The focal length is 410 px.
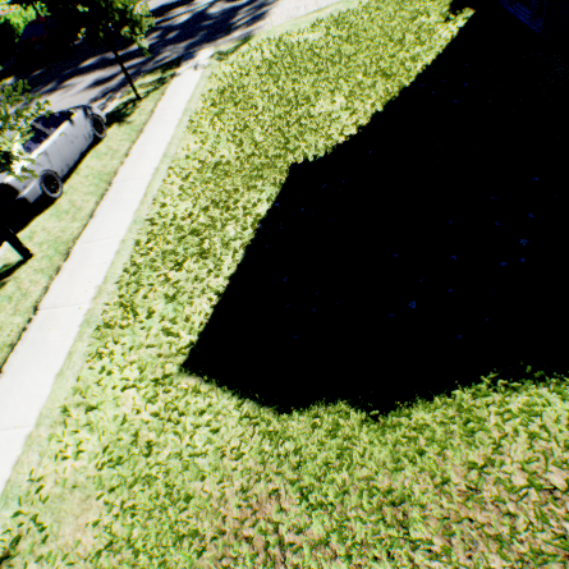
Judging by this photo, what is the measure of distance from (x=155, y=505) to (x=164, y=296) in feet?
11.1

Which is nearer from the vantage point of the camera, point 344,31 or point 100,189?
point 100,189

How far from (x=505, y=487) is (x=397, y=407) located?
117cm

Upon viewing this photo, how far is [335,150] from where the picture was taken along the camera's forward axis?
322 inches

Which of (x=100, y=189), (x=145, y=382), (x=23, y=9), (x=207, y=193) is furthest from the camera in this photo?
(x=23, y=9)

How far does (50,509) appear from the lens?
17.0ft

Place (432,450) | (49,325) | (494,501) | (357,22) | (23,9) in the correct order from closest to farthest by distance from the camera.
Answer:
(494,501) < (432,450) < (49,325) < (357,22) < (23,9)

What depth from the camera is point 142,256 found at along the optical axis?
8.10m

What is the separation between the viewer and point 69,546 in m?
4.82

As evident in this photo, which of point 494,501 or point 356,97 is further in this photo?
point 356,97

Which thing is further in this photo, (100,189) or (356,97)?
(100,189)

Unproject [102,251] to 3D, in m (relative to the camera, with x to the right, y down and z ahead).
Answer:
(-3.68, -0.70, 8.43)

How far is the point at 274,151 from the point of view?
934 centimetres

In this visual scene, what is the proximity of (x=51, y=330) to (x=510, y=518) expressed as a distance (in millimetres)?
7056

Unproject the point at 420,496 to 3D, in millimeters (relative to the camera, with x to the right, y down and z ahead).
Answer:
(1185, 1838, 3631)

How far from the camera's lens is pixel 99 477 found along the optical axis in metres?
5.25

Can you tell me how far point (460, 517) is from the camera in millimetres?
3407

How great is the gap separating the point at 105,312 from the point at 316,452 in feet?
15.4

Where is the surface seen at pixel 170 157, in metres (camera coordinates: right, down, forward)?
(-2.96, -3.33, 10.62)

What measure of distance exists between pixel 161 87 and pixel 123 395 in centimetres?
1233

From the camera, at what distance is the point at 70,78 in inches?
744

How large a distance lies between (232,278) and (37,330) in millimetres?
3548

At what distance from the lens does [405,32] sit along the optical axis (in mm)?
11080
